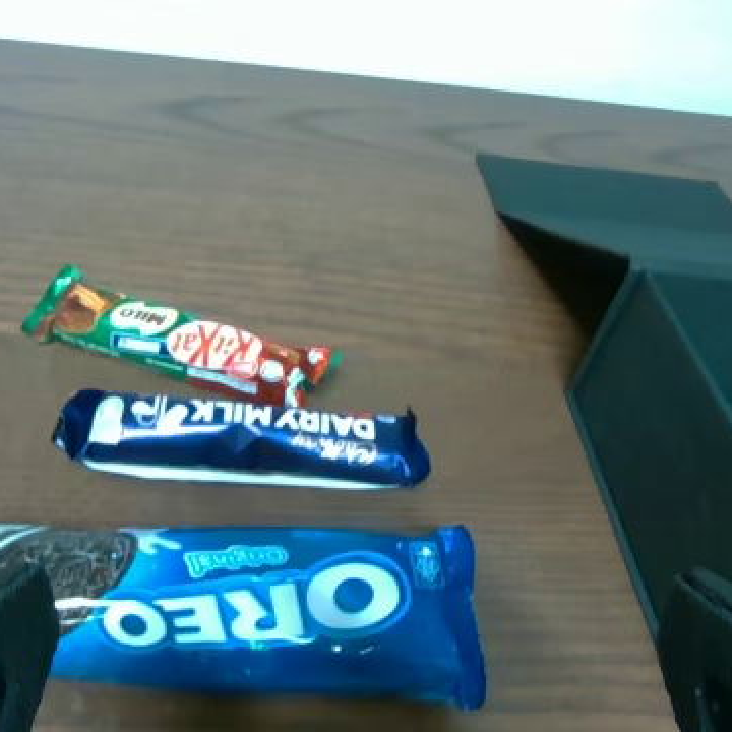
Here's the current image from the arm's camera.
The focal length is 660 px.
Cutting away the image from the bottom up, is the glossy blue Oreo biscuit packet near (251, 611) gone before the red-and-green candy bar? yes
Which of the glossy blue Oreo biscuit packet near (251, 611) or the red-and-green candy bar could a straight wire from the camera reach using the shorter length? the glossy blue Oreo biscuit packet
If the photo were flipped upside down, which of the glossy blue Oreo biscuit packet near (251, 611) or the red-and-green candy bar would end up nearer the bottom edge? the red-and-green candy bar
Suppose you skip the glossy blue Oreo biscuit packet near (251, 611) except when it is nearer the camera than the red-and-green candy bar. Do you skip the glossy blue Oreo biscuit packet near (251, 611)? no
To drop the red-and-green candy bar out of the shot soonest, which way should the camera pan, right or left? right
